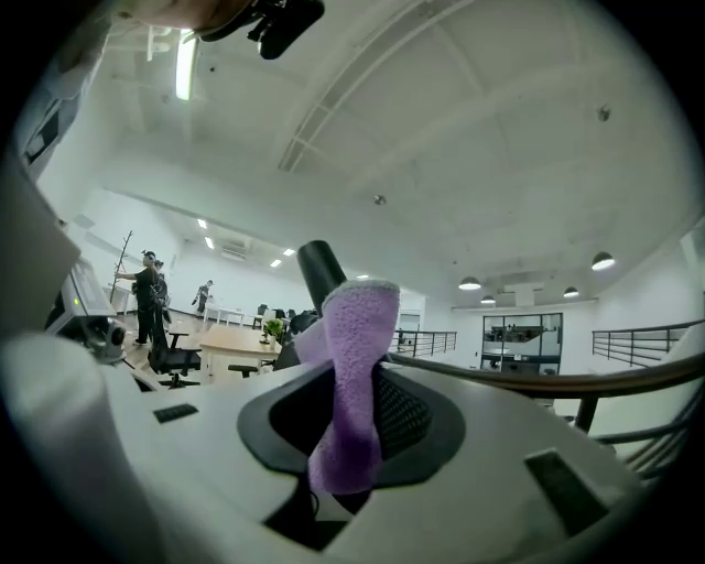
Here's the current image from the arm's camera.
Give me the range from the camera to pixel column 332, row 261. 0.18 m
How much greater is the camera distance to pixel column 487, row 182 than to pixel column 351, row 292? 2.00 m
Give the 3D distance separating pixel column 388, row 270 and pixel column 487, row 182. 2.58 m
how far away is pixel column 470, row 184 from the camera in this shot 2.24 m
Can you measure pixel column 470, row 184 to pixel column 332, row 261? 3.26 m
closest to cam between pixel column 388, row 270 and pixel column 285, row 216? Pixel column 285, row 216
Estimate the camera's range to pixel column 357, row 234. 3.16 m
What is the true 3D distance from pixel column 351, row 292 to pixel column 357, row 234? 3.18 m
